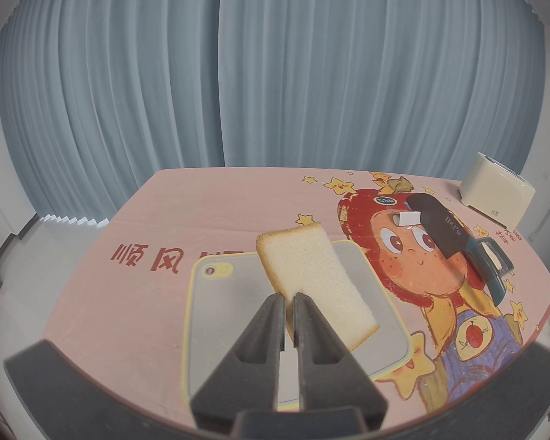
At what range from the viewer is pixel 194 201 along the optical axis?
1.219 ft

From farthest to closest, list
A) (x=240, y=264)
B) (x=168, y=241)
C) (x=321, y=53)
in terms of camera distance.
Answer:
1. (x=321, y=53)
2. (x=168, y=241)
3. (x=240, y=264)

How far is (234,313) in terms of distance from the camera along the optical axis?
7.83 inches

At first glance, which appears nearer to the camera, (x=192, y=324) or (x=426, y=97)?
(x=192, y=324)

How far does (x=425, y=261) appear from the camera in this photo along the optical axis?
248 mm

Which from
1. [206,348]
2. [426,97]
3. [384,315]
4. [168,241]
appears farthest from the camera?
[426,97]

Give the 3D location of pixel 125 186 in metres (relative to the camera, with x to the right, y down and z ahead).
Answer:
(-1.138, -0.237, 1.099)

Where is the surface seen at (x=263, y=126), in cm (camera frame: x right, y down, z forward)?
(-6.4, -49.5, 86.5)

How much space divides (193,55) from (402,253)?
1079 mm

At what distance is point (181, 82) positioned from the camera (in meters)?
0.68

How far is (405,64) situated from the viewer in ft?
1.94

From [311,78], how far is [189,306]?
98.1 cm

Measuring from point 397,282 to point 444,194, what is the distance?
44.7cm

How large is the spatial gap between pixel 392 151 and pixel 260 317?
4.047 feet

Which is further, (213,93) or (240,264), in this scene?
(213,93)

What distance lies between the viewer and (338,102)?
76.6 centimetres

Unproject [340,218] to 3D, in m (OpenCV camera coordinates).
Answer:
(0.129, -0.002, 0.337)

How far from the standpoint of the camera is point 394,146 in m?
0.91

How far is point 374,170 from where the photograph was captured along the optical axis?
104.2 centimetres

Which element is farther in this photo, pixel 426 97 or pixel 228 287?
pixel 426 97

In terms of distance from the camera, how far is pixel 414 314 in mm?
184

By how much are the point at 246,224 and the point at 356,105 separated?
2.943 ft
